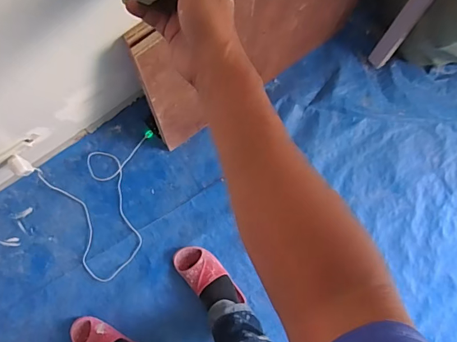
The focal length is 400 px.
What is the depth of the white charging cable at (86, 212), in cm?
116.2
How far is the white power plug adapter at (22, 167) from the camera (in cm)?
86.7
